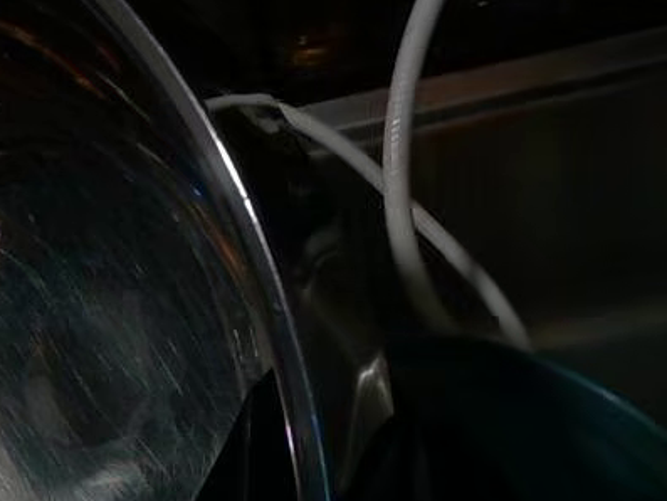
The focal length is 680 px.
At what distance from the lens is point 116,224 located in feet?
0.39

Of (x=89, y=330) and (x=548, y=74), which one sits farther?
(x=548, y=74)

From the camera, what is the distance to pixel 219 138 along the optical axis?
66 mm

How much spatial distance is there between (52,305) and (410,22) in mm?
208

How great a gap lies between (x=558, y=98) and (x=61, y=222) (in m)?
0.32

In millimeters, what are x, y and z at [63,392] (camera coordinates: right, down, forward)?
(-56, 29, 134)

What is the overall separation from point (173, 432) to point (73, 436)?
0.03m

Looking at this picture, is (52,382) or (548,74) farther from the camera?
(548,74)

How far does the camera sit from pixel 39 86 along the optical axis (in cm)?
11.0

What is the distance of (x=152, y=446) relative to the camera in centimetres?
12.5

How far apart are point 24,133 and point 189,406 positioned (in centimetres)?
5.7

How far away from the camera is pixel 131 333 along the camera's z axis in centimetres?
12.2

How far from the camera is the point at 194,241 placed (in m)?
0.11

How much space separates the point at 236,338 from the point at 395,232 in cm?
18.9

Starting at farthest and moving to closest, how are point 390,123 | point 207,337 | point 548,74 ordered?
point 548,74 → point 390,123 → point 207,337

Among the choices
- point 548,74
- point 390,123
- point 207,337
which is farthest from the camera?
point 548,74

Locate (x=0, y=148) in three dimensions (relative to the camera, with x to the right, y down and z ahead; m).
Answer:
(-0.062, -0.019, 0.121)

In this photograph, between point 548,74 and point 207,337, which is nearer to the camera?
point 207,337

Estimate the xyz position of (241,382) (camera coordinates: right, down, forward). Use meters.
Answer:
(-0.015, 0.021, 0.108)

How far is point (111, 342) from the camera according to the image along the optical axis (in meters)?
0.12

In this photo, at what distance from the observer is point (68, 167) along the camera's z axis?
0.12 metres

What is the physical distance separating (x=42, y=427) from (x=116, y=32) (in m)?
0.10

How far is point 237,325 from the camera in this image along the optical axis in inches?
4.22
